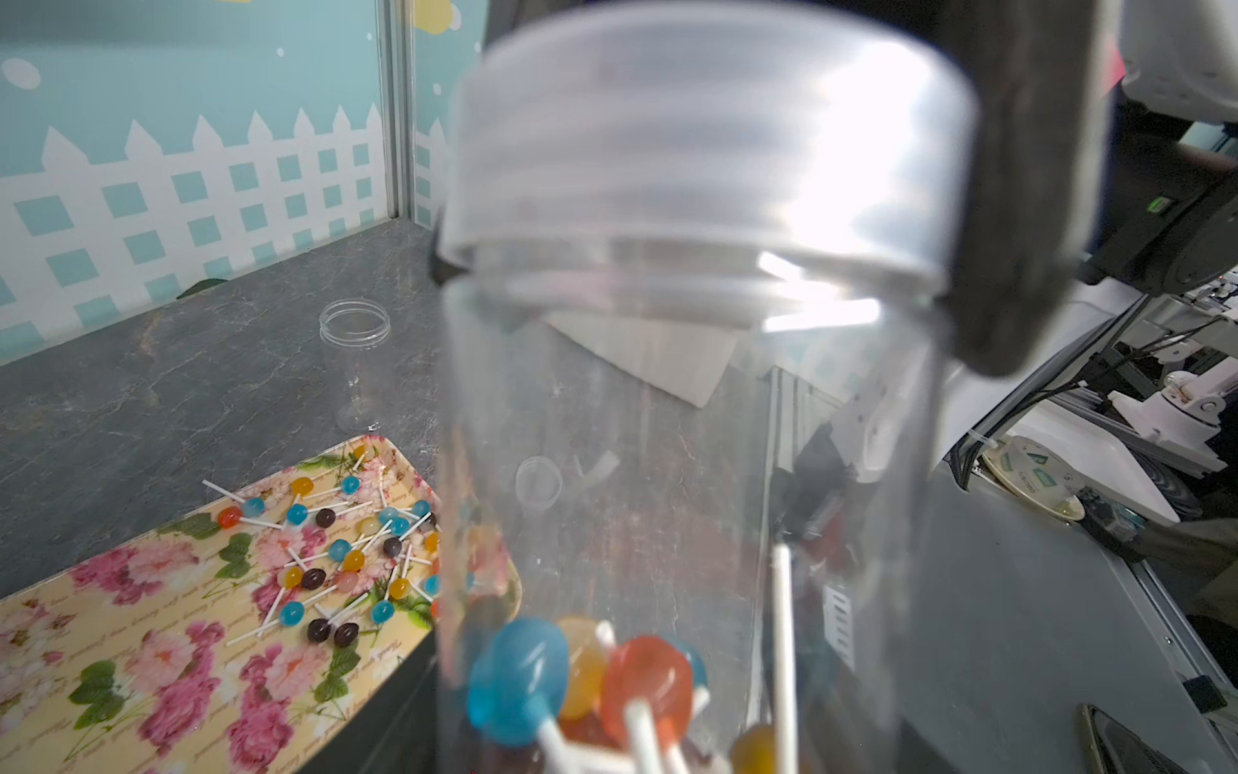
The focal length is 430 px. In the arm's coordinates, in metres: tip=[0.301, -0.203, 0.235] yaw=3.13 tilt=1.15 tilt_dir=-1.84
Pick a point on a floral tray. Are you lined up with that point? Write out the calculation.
Floral tray: pixel (131, 689)
Where the gripper would land if lowered vertically: (625, 619)
Error right in the picture ≈ -0.140 m
Error up in the picture ≈ -0.009 m
Picture right, in the arm's axes = (cos(yaw), sin(yaw)) = (cos(3.13), sin(3.13)) = (-1.000, 0.012)
Picture up, in the arm's axes = (-sin(yaw), cos(yaw)) = (-0.012, -1.000)
Move = error right * picture right + error up * picture up = -0.140 * (-1.000, 0.012) + (-0.009) * (-0.012, -1.000) = (0.140, 0.007) m
Target = tip + move = (0.301, -0.203) + (0.140, 0.007) = (0.441, -0.196) m
Distance to move = sqrt(0.140^2 + 0.007^2) = 0.140 m
Lined up (within 0.02 m)? 0.140 >= 0.02, so no
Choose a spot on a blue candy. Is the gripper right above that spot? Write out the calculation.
Blue candy: pixel (294, 611)
Where the gripper would land if lowered vertically: (625, 619)
Error right in the picture ≈ -0.082 m
Error up in the picture ≈ 0.029 m
Picture right, in the arm's axes = (cos(yaw), sin(yaw)) = (cos(3.13), sin(3.13)) = (-1.000, 0.012)
Picture up, in the arm's axes = (-sin(yaw), cos(yaw)) = (-0.012, -1.000)
Move = error right * picture right + error up * picture up = -0.082 * (-1.000, 0.012) + 0.029 * (-0.012, -1.000) = (0.082, -0.030) m
Target = tip + move = (0.301, -0.203) + (0.082, -0.030) = (0.383, -0.233) m
Distance to move = sqrt(0.082^2 + (-0.030)^2) = 0.087 m
Lined up (within 0.02 m)? 0.087 >= 0.02, so no
